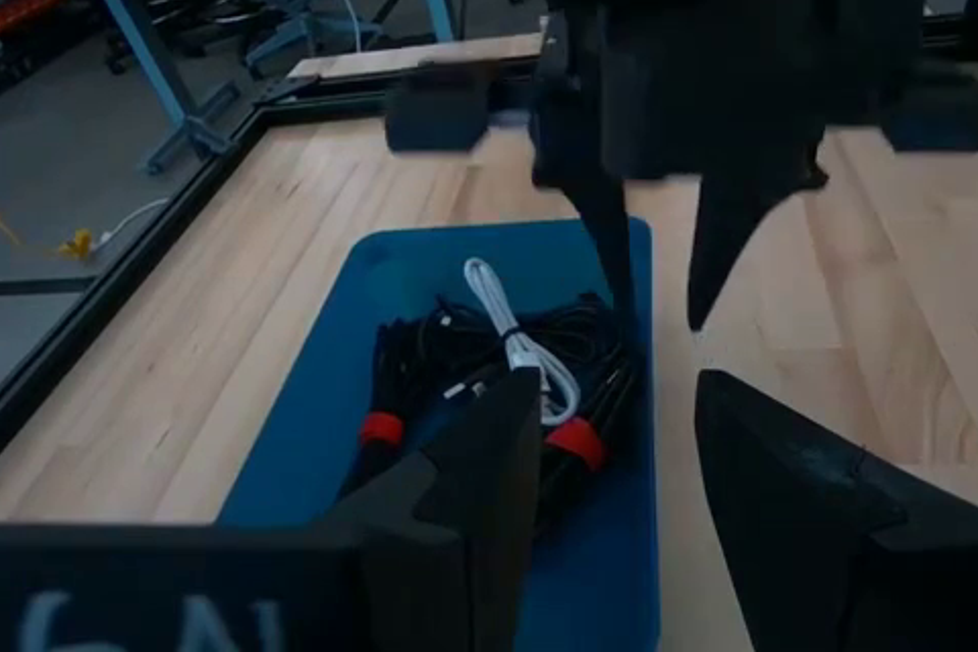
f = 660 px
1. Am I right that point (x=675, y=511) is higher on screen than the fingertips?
no
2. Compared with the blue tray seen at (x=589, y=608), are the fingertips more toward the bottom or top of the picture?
top
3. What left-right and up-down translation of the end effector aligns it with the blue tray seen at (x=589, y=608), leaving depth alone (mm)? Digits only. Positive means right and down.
(-1, 181)
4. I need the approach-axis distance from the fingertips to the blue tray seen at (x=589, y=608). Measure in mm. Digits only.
135
